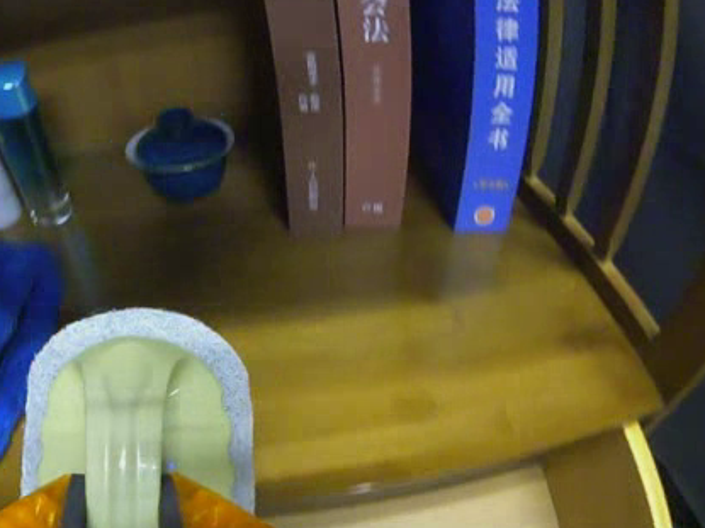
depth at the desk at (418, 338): 0.29 m
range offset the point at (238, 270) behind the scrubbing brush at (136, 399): 0.20 m
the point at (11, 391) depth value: 0.23 m
